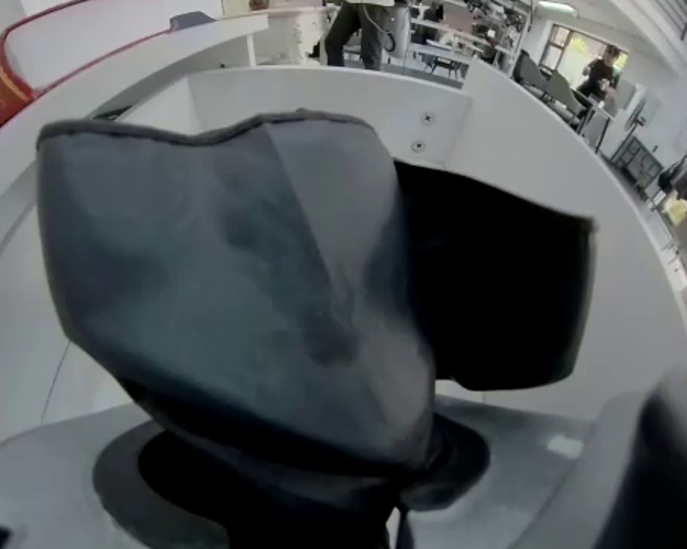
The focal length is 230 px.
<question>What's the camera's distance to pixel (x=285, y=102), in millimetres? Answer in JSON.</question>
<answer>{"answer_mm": 197}</answer>
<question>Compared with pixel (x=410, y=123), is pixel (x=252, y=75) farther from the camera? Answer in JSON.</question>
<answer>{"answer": false}</answer>
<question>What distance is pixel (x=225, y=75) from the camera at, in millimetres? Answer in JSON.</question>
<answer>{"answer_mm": 166}</answer>
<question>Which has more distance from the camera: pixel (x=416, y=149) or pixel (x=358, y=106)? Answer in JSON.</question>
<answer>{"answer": "pixel (x=416, y=149)"}</answer>
